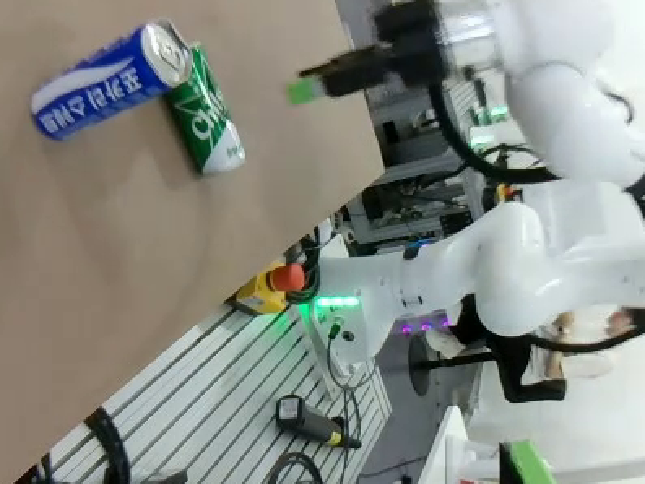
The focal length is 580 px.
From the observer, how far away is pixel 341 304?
996 millimetres

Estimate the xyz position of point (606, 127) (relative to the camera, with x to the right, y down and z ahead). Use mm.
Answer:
(275, -118, 523)

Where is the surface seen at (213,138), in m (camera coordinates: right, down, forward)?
(-0.107, -0.103, 0.568)

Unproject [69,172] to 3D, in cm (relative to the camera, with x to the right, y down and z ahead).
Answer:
(-20.4, -6.0, 44.6)

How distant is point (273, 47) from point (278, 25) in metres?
0.05

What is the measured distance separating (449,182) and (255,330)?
83.13 inches

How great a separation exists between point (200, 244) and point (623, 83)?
3700 mm

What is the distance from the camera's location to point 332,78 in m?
0.54

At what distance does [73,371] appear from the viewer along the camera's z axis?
42.0 cm

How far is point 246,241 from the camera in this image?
2.132 feet

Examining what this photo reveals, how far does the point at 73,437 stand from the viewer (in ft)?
1.79

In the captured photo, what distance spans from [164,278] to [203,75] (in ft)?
0.65

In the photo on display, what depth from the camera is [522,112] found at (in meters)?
0.57

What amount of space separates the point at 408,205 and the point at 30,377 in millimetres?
2648

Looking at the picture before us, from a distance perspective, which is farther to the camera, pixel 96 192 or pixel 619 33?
pixel 619 33

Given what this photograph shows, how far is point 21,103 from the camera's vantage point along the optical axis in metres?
0.41

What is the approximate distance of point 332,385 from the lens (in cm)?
101.3

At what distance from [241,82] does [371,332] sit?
20.61 inches

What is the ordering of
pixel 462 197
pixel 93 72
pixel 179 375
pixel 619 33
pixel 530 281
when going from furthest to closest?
1. pixel 619 33
2. pixel 462 197
3. pixel 530 281
4. pixel 179 375
5. pixel 93 72

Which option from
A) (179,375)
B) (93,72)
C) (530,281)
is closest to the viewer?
(93,72)

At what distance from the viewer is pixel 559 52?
20.87 inches

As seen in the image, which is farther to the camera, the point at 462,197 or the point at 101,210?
the point at 462,197

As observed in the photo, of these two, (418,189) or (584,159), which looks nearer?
(584,159)
